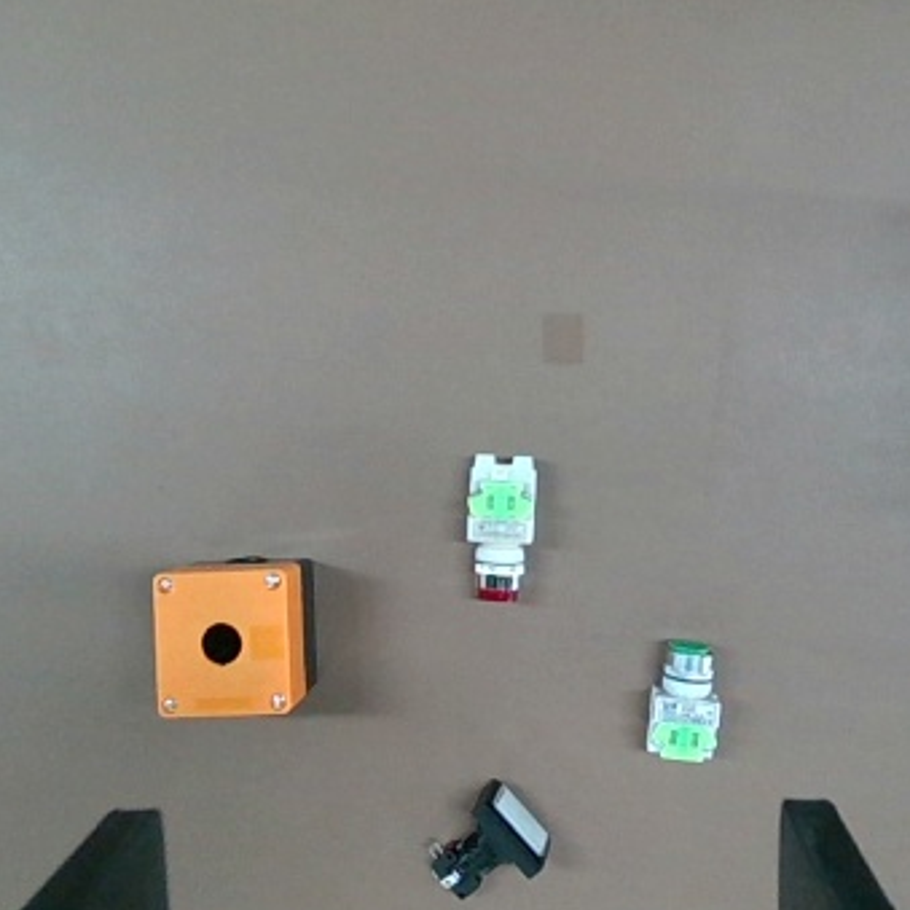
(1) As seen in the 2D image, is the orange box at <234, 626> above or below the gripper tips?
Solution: above
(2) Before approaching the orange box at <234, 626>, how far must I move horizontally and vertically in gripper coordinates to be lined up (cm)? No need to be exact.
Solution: 15 cm left, 7 cm down
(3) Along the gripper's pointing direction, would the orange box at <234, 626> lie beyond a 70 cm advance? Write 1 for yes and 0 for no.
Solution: 0
